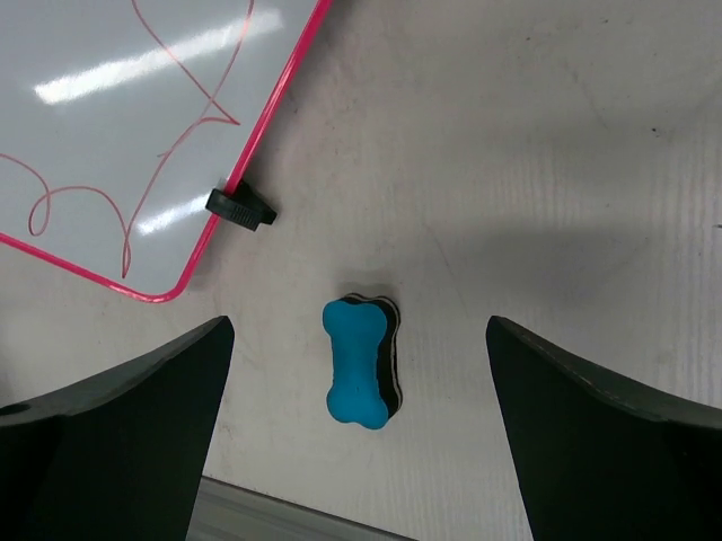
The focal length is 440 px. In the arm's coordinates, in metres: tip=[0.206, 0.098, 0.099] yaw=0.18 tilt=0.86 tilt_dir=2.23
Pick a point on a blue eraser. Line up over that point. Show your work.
Blue eraser: at (359, 324)
Where the gripper would land: (444, 286)
Gap right in the picture: about -0.039 m
Gap up in the picture: about -0.020 m
Picture right, in the arm's axes = (cos(yaw), sin(yaw)) = (cos(0.18), sin(0.18)) = (0.984, 0.179)
Picture up, in the arm's axes = (-sin(yaw), cos(yaw)) = (-0.179, 0.984)
Move = gap right * picture right + gap up * picture up = -0.039 * (0.984, 0.179) + (-0.020) * (-0.179, 0.984) = (-0.035, -0.027) m
Goal = tip + move = (0.206, 0.098) + (-0.035, -0.027) = (0.171, 0.071) m
Length of the move = sqrt((-0.035)^2 + (-0.027)^2) = 0.044 m
Lined up before the move (within 0.02 m)? 0.044 >= 0.02, so no
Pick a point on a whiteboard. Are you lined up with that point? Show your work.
Whiteboard: at (137, 100)
Where the gripper would land: (444, 286)
Gap right in the picture: about -0.143 m
Gap up in the picture: about 0.097 m
Picture right, in the arm's axes = (cos(yaw), sin(yaw)) = (cos(0.18), sin(0.18)) = (0.984, 0.179)
Picture up, in the arm's axes = (-sin(yaw), cos(yaw)) = (-0.179, 0.984)
Move = gap right * picture right + gap up * picture up = -0.143 * (0.984, 0.179) + 0.097 * (-0.179, 0.984) = (-0.158, 0.070) m
Goal = tip + move = (0.206, 0.098) + (-0.158, 0.070) = (0.048, 0.168) m
Length of the move = sqrt((-0.158)^2 + 0.070^2) = 0.173 m
Lined up (within 0.02 m)? 0.173 >= 0.02, so no
